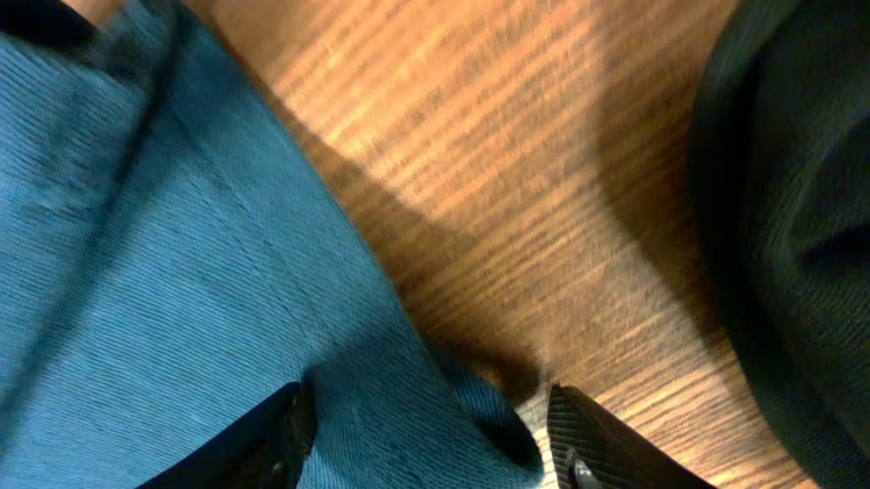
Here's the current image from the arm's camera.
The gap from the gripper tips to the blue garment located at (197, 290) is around 5.8 cm.
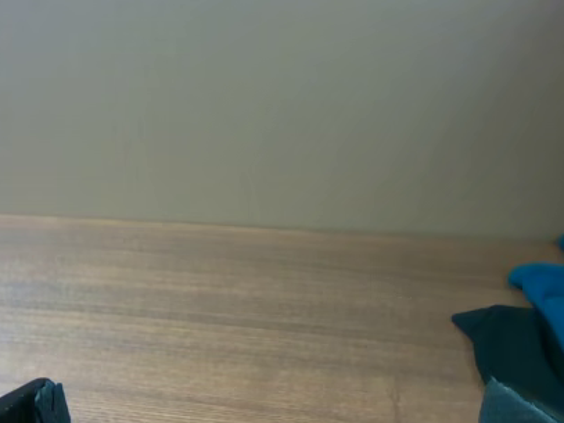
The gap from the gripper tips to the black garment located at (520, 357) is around 35.6 cm.
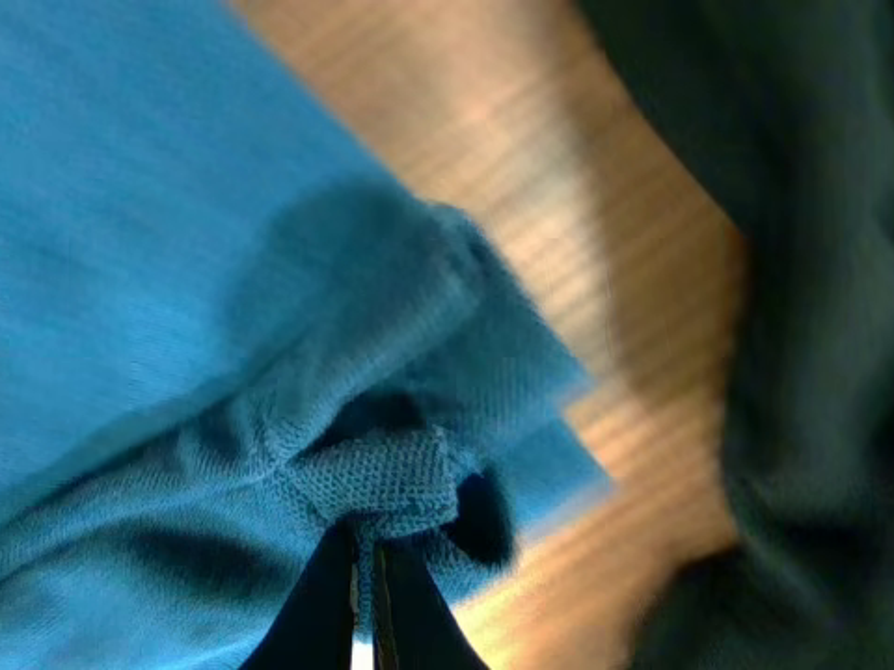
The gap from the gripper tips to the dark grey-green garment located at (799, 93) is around 9.0 cm.
